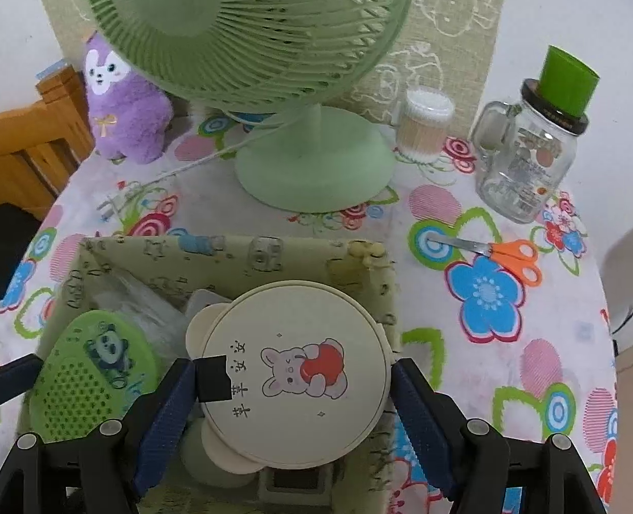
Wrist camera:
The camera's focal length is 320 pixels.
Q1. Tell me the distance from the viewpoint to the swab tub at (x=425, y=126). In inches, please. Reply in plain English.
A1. It's about 11.7 inches away.

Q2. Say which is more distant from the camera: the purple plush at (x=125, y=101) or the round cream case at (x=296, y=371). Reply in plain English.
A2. The purple plush is more distant.

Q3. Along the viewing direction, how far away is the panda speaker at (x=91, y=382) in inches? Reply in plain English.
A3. 4.3 inches.

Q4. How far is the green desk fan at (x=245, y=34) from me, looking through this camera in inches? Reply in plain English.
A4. It's roughly 5.0 inches from the lens.

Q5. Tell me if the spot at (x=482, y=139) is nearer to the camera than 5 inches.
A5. No.

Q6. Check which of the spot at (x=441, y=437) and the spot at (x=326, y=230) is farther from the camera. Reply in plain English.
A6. My answer is the spot at (x=326, y=230).

